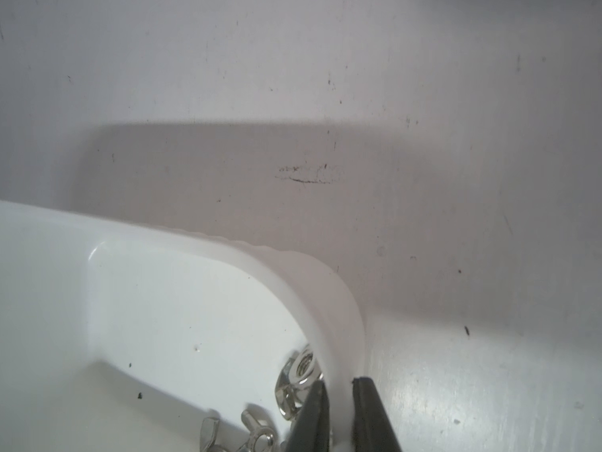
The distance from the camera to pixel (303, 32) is 13.5 centimeters.
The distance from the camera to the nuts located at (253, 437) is 15.6 centimeters.
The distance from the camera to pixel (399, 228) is 12.1 centimeters.
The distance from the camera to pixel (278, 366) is 15.0 centimeters.
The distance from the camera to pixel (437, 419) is 11.7 centimeters.
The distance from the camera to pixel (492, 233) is 10.8 centimeters.
